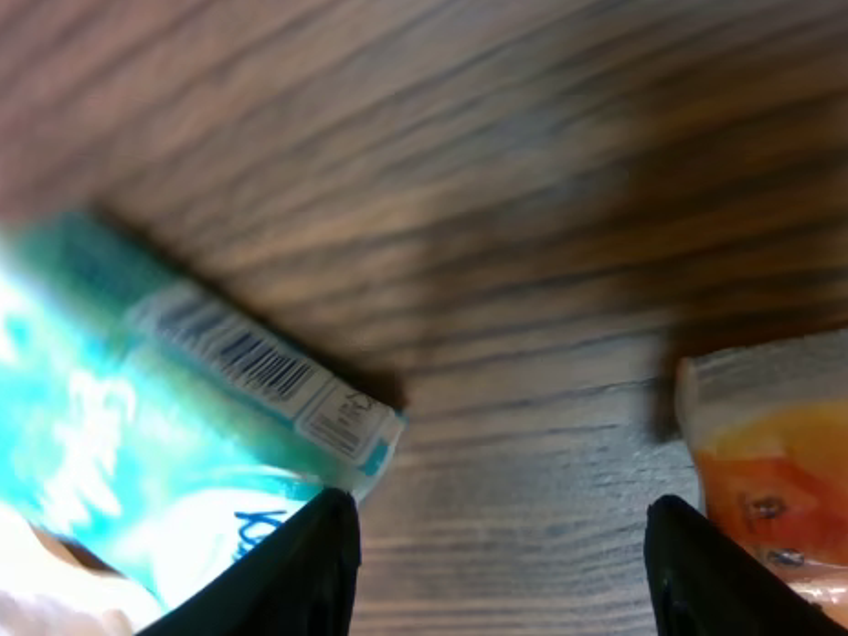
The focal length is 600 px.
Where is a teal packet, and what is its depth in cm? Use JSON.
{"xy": [132, 413], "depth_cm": 10.3}
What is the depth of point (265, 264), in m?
0.110
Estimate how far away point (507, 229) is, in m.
0.098
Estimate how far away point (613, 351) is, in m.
0.103
